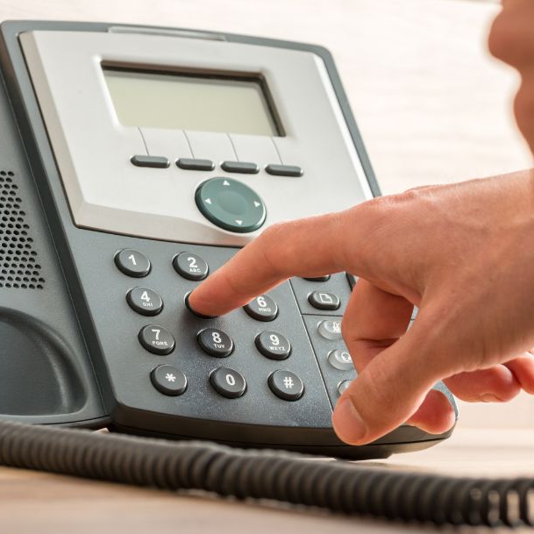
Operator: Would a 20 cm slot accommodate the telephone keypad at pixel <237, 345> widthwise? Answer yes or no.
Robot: Yes
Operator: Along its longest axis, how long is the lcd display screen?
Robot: About 6.3 cm, I think.
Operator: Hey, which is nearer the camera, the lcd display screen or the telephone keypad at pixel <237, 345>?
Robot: The telephone keypad is closer.
